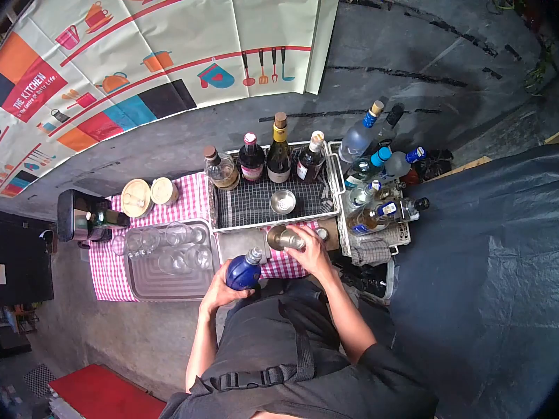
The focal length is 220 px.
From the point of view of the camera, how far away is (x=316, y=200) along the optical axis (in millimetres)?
729

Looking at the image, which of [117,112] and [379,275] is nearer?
[117,112]

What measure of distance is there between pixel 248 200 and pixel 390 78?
57.7 cm

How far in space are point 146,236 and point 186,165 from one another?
319mm

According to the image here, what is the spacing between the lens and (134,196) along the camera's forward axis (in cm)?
70.7

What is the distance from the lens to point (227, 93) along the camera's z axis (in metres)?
0.41

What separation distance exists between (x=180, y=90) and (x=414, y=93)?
0.60 meters

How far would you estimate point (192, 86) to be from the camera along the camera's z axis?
36.2 cm

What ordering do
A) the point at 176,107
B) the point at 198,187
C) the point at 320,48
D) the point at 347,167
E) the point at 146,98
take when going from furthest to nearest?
the point at 198,187 → the point at 347,167 → the point at 176,107 → the point at 146,98 → the point at 320,48

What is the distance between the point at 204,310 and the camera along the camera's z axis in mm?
452

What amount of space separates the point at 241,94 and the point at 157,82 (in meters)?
0.19

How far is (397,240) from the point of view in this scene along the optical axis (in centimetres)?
71.3

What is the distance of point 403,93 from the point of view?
46.3 centimetres

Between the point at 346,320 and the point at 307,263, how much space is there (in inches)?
6.69

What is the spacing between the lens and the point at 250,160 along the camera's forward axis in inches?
22.06

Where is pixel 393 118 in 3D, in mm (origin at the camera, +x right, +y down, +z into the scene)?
(317, -249, 494)

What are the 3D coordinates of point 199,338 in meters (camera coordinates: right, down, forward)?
(-0.187, 0.304, 0.416)

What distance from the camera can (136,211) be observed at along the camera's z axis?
72.2 cm

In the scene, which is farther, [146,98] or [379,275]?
[379,275]

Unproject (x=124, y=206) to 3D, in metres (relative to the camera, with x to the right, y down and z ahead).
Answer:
(-0.627, -0.013, 0.710)

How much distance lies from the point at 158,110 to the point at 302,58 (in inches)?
13.15

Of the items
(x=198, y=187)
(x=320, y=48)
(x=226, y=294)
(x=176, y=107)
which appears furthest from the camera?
(x=198, y=187)
